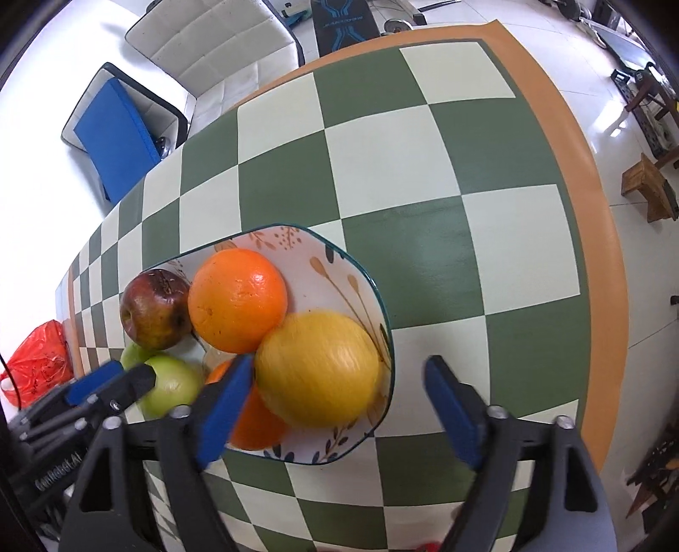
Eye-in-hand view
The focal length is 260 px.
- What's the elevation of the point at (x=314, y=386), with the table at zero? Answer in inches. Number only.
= 2.4
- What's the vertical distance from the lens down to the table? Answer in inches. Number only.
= 6.2
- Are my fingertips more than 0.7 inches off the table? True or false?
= True
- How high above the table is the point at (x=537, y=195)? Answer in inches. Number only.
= 0.0
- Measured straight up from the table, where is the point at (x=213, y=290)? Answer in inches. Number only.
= 2.2
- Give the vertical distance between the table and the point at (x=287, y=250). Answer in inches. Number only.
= 0.7
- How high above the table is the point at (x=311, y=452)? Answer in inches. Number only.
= 0.9
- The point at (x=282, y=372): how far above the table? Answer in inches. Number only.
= 2.4
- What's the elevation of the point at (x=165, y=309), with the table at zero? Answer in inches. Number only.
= 1.8
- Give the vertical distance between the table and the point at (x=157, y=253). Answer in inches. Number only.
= 0.0
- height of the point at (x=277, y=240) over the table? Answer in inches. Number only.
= 0.9
